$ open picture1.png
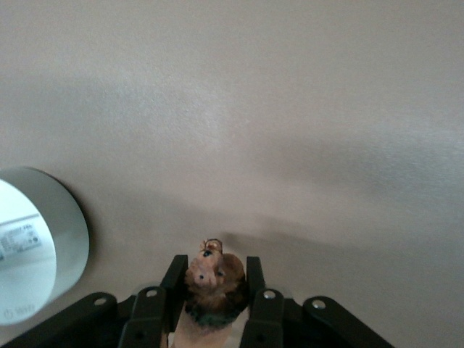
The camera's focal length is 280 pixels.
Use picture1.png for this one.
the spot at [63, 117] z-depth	22 cm.
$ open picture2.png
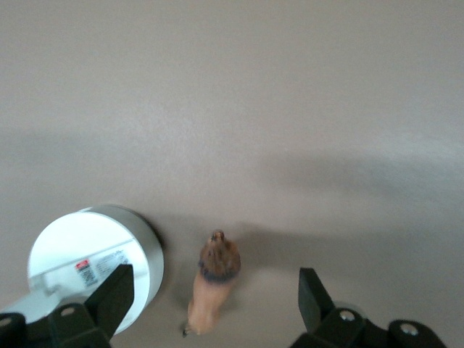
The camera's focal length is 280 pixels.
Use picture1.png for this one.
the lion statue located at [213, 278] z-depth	13 cm.
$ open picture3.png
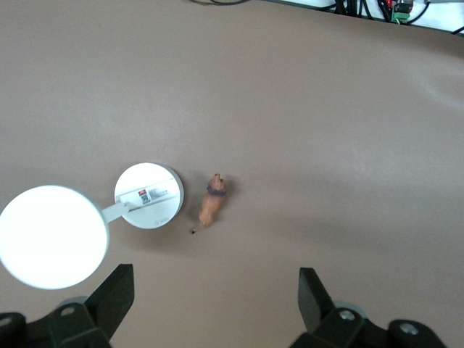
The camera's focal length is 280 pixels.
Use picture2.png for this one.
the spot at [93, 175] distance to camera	28 cm.
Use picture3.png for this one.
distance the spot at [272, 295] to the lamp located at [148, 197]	30 cm.
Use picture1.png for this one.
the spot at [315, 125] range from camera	19 cm.
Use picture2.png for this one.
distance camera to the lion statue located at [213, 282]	21 cm.
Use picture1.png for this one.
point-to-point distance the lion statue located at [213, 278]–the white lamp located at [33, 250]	16 cm.
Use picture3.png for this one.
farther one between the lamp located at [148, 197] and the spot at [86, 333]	The lamp located at [148, 197].
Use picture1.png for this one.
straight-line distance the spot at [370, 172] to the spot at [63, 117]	23 cm.
